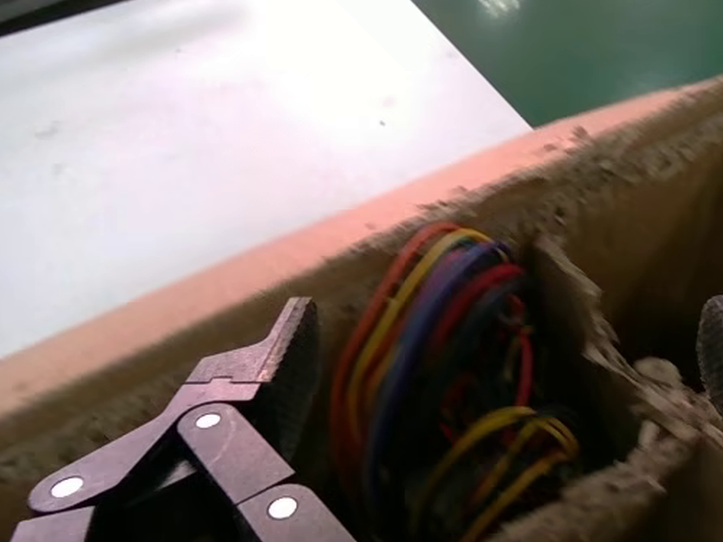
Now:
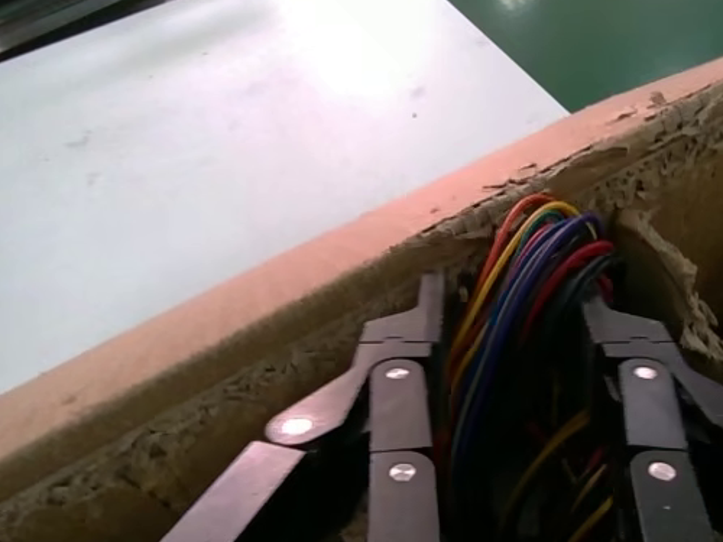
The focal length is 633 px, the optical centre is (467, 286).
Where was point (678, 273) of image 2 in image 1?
[582, 294]
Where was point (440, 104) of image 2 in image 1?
[408, 114]
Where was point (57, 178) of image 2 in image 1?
[22, 167]
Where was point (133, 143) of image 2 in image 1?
[102, 136]
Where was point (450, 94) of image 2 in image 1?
[418, 104]
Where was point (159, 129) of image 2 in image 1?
[129, 123]
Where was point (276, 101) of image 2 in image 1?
[247, 102]
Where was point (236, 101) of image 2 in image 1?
[207, 100]
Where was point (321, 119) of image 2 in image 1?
[291, 122]
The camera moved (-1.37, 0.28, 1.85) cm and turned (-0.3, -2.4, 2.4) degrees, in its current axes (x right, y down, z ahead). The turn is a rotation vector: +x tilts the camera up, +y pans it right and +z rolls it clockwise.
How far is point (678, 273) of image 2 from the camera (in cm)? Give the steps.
Same point in image 1: (582, 294)
Lens distortion: small
Without the rotation = (582, 294) rotated by (0.3, 2.4, -2.4) degrees = (610, 285)
Parallax in x = 610 - 678 = -68 px
Pixels from centre = 610 - 467 = 143 px
Depth = (focal length · move right - pixels from centre · move ahead) / parallax = (633 · (-1.37) - 143 · 1.85) / (-68) = (-867.21 - 264.55) / (-68) = -1131.76 / (-68) = 16.6 cm
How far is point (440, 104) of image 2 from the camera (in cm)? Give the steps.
Same point in image 1: (408, 114)
Lens distortion: small
Without the rotation = (408, 114) rotated by (0.3, 2.4, -2.4) degrees = (427, 113)
Parallax in x = 427 - 440 = -13 px
Pixels from centre = 427 - 467 = -40 px
Depth = (focal length · move right - pixels from centre · move ahead) / parallax = (633 · (-1.37) - (-40) · 1.85) / (-13) = (-867.21 - (-74)) / (-13) = -793.21 / (-13) = 61.0 cm
